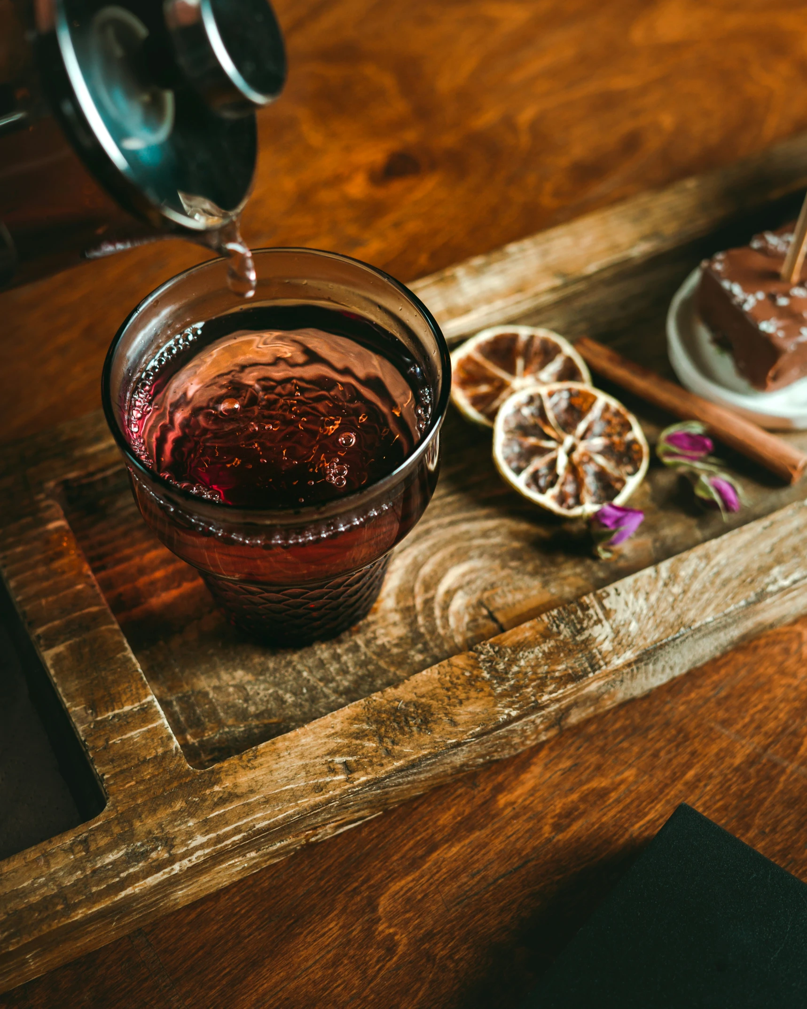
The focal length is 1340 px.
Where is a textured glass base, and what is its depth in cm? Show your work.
Pixel: (300, 605)
Edge pixels: (225, 611), (376, 597)
Size in the image = sqrt((376 - 225)^2 + (611 - 597)^2) = 152 px
True size: about 4.1 cm
Distance from the camera = focal length * true size / size in the image = 1340 * 4.1 / 152 = 36.1 cm
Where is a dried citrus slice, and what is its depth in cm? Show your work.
Pixel: (570, 447)
Edge pixels: (495, 423), (645, 471)
Size in the image = sqrt((645 - 495)^2 + (471 - 423)^2) = 157 px
True size: about 4.8 cm
Distance from the camera = focal length * true size / size in the image = 1340 * 4.8 / 157 = 41.0 cm
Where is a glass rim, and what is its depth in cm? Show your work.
Pixel: (279, 512)
Edge pixels: (107, 418), (449, 394)
Size in the image = sqrt((449 - 107)^2 + (418 - 394)^2) = 343 px
True size: about 7.9 cm
Distance from the camera = focal length * true size / size in the image = 1340 * 7.9 / 343 = 30.9 cm
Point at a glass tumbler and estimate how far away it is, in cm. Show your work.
Pixel: (271, 542)
Edge pixels: (265, 251), (301, 642)
Size in the image = sqrt((301 - 265)^2 + (642 - 251)^2) = 393 px
True size: about 9.8 cm
Distance from the camera = focal length * true size / size in the image = 1340 * 9.8 / 393 = 33.4 cm
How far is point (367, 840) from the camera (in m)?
0.359
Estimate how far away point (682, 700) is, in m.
0.382
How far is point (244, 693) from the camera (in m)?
0.362
